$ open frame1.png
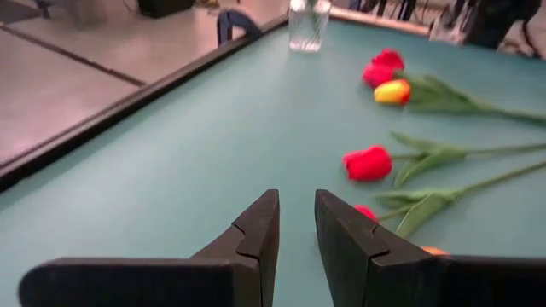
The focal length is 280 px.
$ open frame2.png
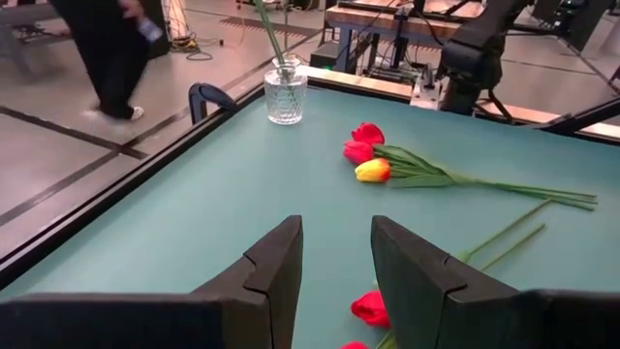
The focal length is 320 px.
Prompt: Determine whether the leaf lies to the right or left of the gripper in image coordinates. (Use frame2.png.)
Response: right

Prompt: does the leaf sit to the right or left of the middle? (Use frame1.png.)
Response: right

